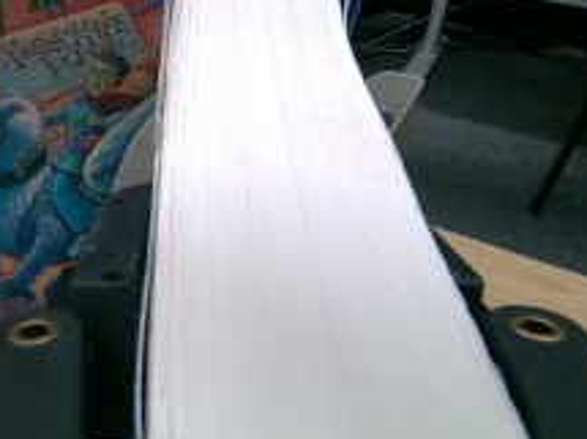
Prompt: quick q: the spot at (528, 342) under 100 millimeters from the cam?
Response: yes

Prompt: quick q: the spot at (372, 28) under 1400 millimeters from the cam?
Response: no

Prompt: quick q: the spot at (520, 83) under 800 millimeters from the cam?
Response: no

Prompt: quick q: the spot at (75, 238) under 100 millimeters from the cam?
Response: no

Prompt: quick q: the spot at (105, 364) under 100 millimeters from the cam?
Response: yes

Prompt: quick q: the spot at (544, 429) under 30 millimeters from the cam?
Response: no

